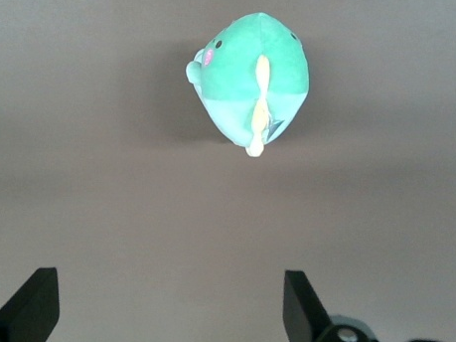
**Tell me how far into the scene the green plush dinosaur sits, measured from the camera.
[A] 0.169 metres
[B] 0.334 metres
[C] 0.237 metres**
B

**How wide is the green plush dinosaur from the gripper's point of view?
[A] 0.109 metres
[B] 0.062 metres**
A

